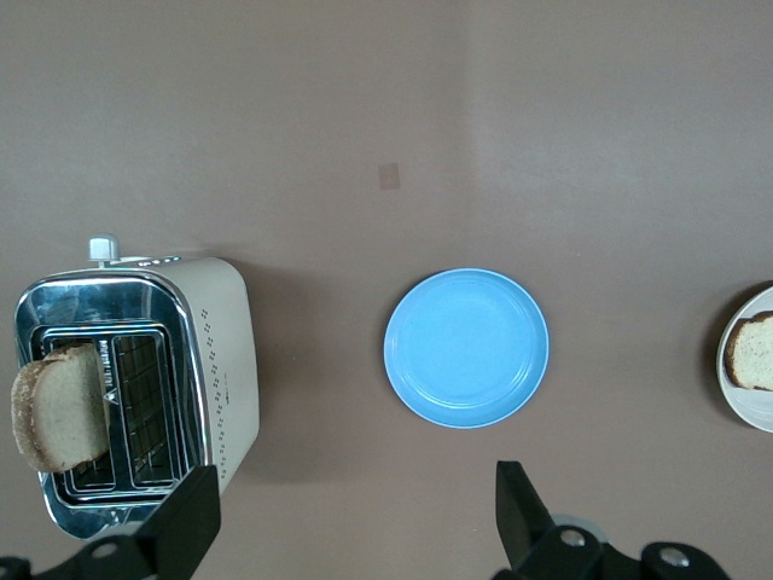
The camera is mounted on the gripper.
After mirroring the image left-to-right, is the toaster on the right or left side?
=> right
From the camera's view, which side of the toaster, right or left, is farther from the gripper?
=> left
